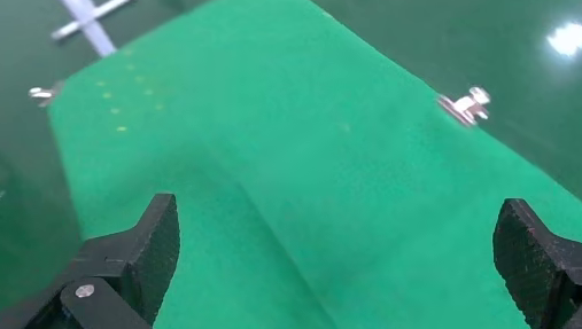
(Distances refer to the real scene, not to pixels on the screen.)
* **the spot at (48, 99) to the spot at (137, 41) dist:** 0.24 metres
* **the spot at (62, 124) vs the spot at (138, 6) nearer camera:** The spot at (62, 124)
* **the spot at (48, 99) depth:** 1.17 metres
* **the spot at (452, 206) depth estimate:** 0.65 metres
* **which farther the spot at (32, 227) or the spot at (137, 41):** The spot at (32, 227)
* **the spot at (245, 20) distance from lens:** 1.07 metres
